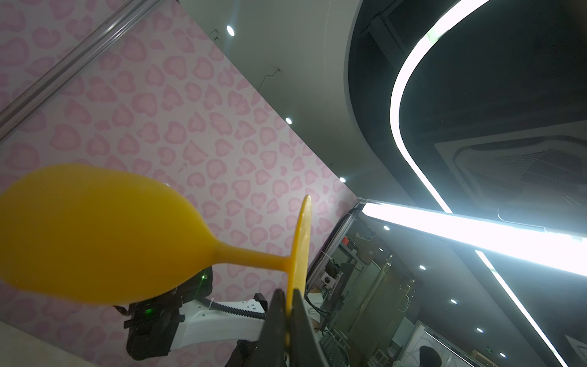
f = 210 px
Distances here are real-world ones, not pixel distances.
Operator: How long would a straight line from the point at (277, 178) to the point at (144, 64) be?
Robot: Best guess: 22.0 inches.
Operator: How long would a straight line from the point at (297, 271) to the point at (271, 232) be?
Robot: Best guess: 29.6 inches.
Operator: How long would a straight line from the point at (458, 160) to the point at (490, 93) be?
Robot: Best guess: 22.5 inches.
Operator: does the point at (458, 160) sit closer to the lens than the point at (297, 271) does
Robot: No.
